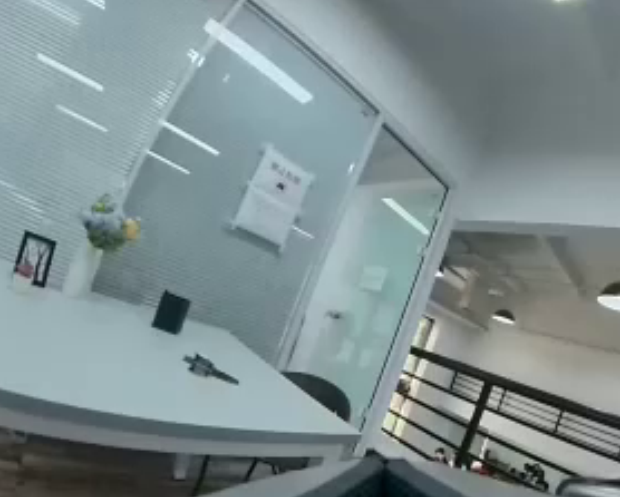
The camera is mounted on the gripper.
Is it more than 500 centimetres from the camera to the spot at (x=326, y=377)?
no
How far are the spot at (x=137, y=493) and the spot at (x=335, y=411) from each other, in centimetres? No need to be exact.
94
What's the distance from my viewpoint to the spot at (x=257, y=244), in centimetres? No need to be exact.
185
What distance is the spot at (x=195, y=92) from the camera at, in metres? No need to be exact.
1.62
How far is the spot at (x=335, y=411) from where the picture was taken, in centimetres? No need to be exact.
143
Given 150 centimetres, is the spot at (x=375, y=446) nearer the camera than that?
no
